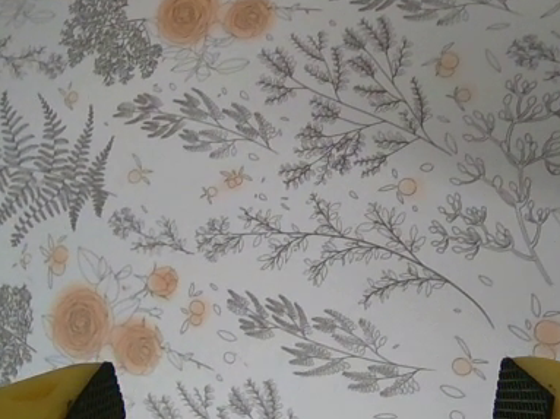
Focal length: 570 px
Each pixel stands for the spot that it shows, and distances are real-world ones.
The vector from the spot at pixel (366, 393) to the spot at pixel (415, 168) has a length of 4.5 inches.
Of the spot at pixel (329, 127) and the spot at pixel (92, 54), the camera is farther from the spot at pixel (92, 54).
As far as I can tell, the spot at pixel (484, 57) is 11.2 inches from the camera.
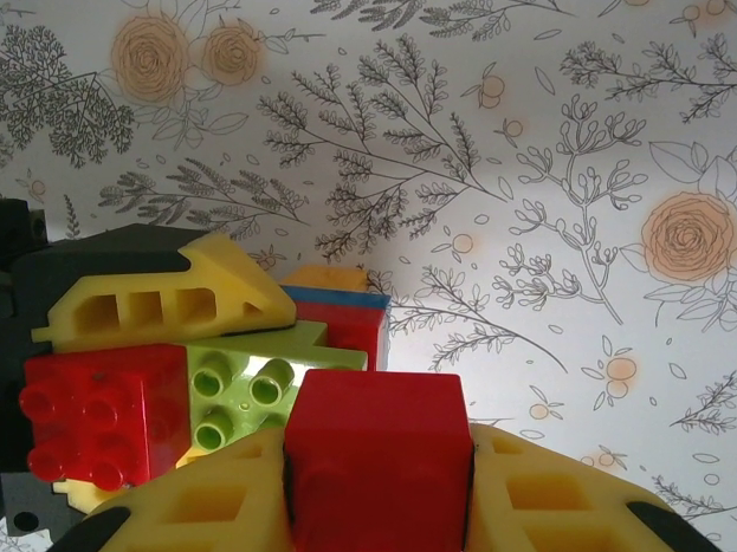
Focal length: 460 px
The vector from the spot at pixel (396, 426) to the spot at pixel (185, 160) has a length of 7.6 inches.
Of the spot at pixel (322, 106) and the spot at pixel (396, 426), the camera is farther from the spot at pixel (322, 106).
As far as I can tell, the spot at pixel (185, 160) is 8.9 inches from the camera.
